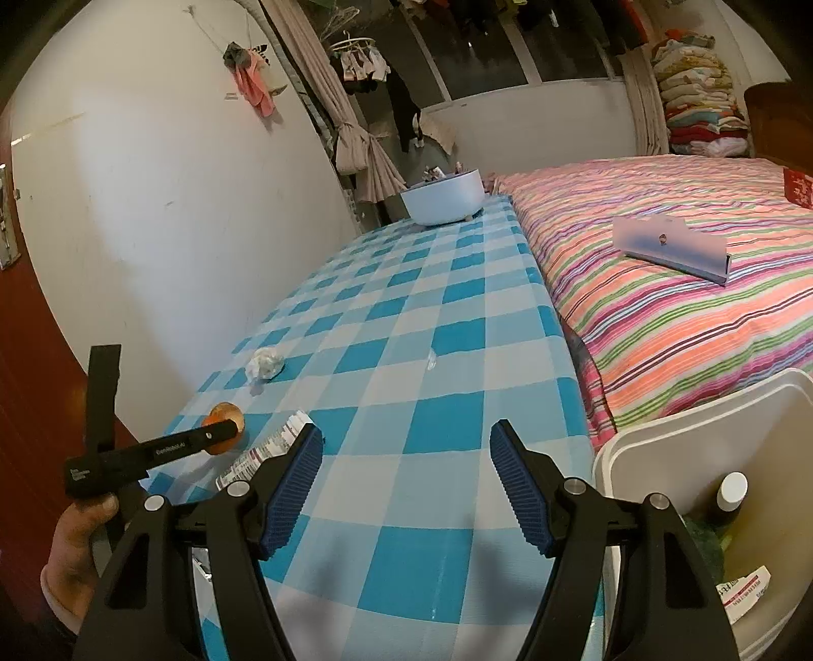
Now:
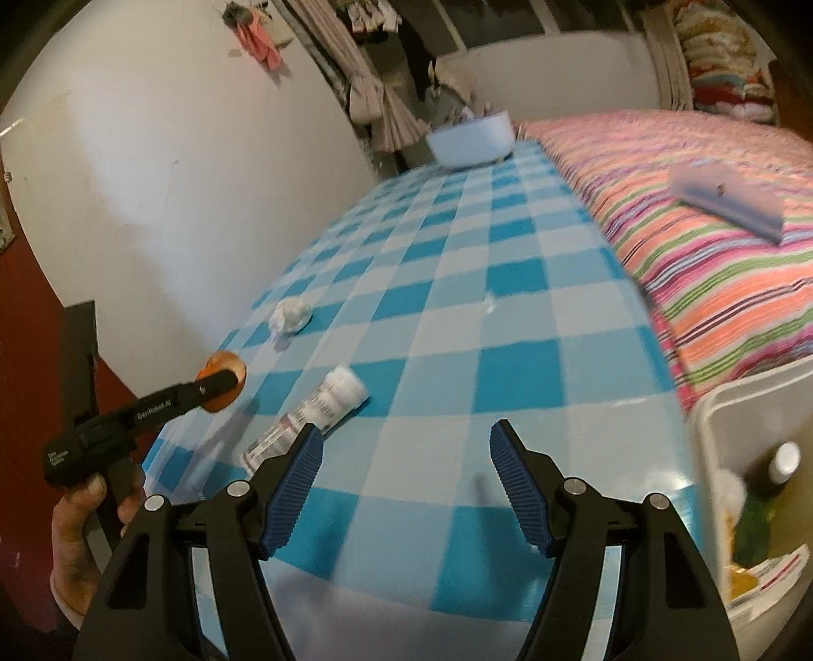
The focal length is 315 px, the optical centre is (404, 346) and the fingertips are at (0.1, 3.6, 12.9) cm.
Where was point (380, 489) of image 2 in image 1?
[329, 513]
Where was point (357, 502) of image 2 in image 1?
[308, 522]
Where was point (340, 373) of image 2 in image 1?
[300, 416]
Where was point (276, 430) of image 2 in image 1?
[246, 461]
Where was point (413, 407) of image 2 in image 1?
[360, 447]
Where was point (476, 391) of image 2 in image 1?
[408, 436]
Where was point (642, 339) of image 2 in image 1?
[559, 391]
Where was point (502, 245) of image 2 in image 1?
[452, 305]
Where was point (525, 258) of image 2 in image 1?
[470, 318]
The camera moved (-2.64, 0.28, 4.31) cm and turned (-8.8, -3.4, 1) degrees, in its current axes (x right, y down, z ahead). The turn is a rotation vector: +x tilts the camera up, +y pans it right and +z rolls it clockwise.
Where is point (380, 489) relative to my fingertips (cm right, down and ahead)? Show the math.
Same point in image 1: (329, 513)
Lens distortion: too large to triangulate
Depth by eye ≈ 16.6 cm
Right of the camera ≈ -1.4 cm
Down from the camera ≈ 8.2 cm
From the fingertips = (right, down, depth) − fingertips = (-1.4, 8.2, 16.6) − (0.1, 3.6, 12.9) = (-1.5, 4.6, 3.7) cm
If I closed now, would that point be between the fingertips? no
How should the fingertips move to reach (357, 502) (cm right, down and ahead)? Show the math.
Same point in image 1: (308, 522)
Lens distortion: too large to triangulate
Depth by eye ≈ 16.5 cm
Right of the camera ≈ -2.8 cm
Down from the camera ≈ 9.0 cm
From the fingertips = (right, down, depth) − fingertips = (-2.8, 9.0, 16.5) − (0.1, 3.6, 12.9) = (-2.9, 5.4, 3.6) cm
If I closed now, would that point be between the fingertips? no
